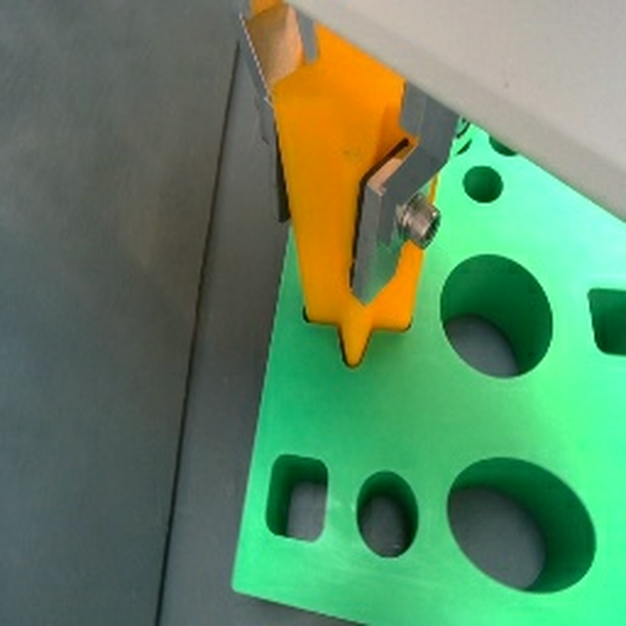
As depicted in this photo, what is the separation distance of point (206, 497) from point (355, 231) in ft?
0.512

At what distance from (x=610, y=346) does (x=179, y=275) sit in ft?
0.860

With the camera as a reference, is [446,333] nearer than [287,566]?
No

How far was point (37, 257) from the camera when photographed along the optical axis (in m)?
0.210

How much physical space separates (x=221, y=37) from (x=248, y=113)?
0.072m

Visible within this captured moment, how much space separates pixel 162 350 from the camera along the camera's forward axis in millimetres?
244

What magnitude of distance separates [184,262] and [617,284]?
0.254m

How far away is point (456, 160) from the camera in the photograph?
226 millimetres

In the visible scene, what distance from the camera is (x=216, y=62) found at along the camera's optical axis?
0.350 metres

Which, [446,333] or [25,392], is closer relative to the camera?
[25,392]

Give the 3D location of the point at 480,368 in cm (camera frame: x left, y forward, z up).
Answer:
(-10.3, 22.5, -2.3)

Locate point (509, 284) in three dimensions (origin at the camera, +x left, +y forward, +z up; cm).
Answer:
(-11.1, 20.6, 1.3)

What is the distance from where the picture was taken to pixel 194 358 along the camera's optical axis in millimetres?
262

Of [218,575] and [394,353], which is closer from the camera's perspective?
[394,353]

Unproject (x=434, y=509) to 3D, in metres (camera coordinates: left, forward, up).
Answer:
(-0.052, 0.155, -0.059)

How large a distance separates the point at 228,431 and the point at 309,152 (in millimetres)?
154

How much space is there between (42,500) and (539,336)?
255mm

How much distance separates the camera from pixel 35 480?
0.601 feet

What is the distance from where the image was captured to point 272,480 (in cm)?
16.9

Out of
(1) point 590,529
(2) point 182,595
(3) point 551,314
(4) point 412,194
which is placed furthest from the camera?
(2) point 182,595

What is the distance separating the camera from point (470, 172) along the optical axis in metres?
0.224

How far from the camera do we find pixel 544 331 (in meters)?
0.191

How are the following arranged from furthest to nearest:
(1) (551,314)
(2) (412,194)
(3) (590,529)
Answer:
(1) (551,314) > (3) (590,529) > (2) (412,194)
